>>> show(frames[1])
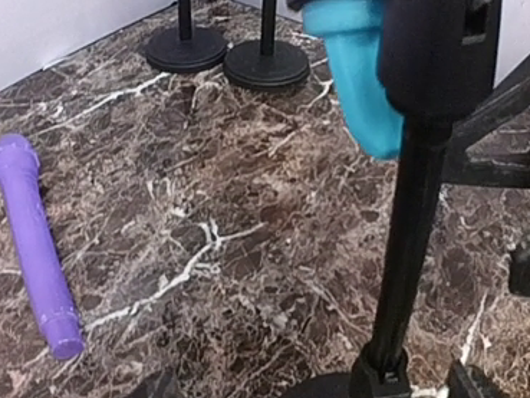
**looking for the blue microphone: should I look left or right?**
Right

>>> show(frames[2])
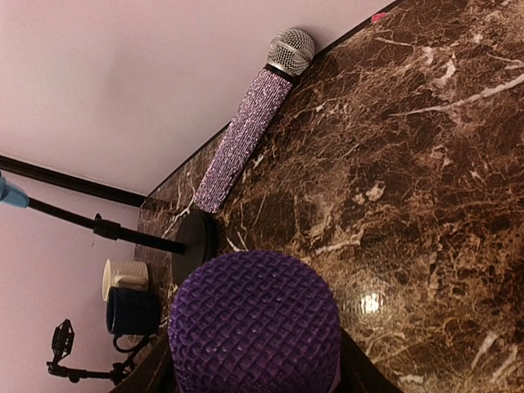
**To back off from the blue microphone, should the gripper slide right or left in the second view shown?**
Right

